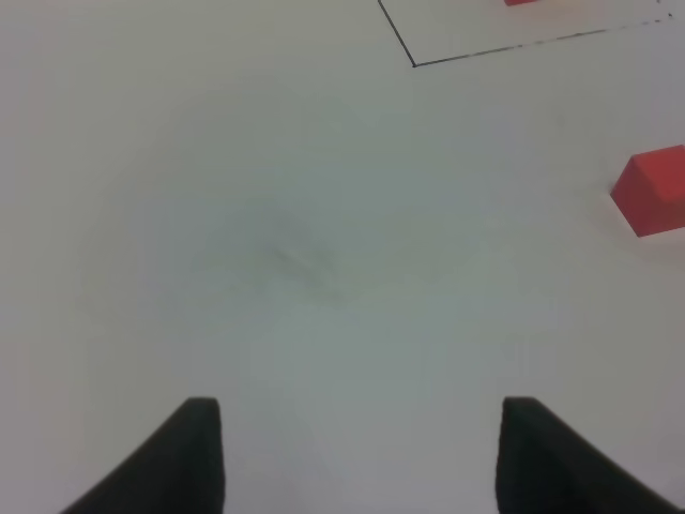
[request] Am I to the right of the red template cube seen at column 648, row 193, meaning I should slide left? (yes/no)
[reply] No
[request] how far till the fingertips are even with the red template cube seen at column 648, row 193
In mm, please.
[reply] 299
